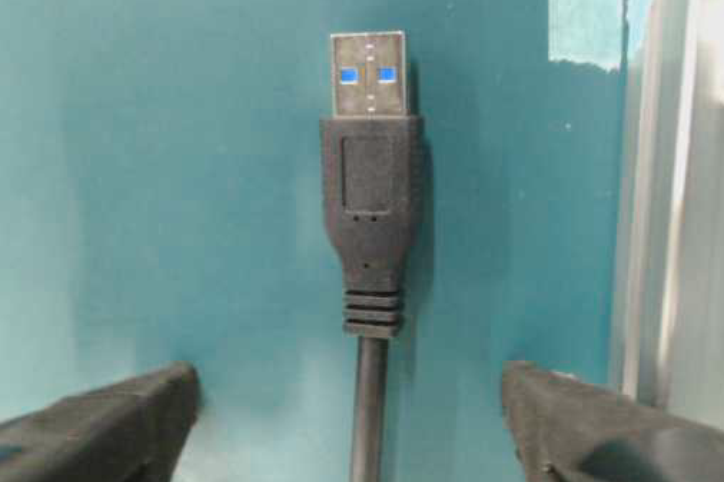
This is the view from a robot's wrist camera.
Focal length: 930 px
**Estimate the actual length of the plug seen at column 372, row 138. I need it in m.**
About 0.05 m.

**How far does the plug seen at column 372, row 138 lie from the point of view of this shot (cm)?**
About 14 cm.

